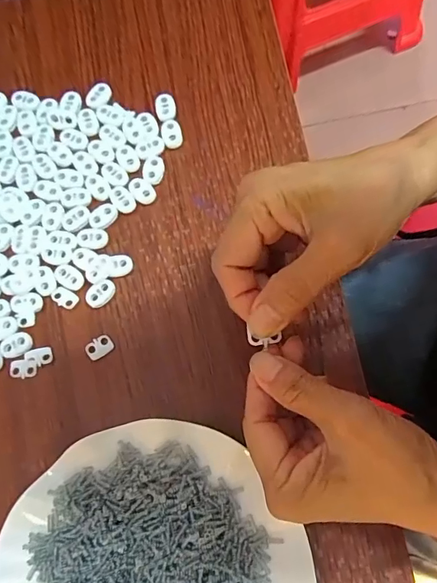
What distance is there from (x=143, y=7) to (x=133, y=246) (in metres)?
0.214

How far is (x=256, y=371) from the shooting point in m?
0.232

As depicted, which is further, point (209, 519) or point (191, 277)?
point (191, 277)

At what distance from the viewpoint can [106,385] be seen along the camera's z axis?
31.5cm

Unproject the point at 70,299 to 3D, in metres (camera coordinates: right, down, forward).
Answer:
(-0.106, 0.009, 0.338)

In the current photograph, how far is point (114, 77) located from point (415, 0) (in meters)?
0.799

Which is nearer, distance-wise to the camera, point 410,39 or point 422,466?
point 422,466

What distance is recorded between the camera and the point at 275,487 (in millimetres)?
205

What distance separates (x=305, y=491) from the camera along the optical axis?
0.650 ft

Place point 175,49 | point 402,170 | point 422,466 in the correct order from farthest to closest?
1. point 175,49
2. point 402,170
3. point 422,466

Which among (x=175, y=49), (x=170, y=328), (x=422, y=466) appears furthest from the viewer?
(x=175, y=49)

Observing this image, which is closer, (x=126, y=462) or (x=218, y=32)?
(x=126, y=462)

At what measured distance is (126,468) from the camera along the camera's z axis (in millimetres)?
276

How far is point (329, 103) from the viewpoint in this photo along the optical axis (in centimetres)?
99.4

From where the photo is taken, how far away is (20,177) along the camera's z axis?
1.217ft

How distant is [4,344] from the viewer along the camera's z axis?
0.327 meters

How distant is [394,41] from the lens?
1027mm

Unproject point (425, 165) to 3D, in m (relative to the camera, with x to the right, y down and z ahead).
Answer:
(0.106, -0.062, 0.239)

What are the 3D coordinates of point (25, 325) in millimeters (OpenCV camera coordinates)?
(-137, 28, 334)

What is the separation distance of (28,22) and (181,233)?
228mm

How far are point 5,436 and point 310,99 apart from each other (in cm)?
90.9

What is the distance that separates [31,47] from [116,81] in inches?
3.12

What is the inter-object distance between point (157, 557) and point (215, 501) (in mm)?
48
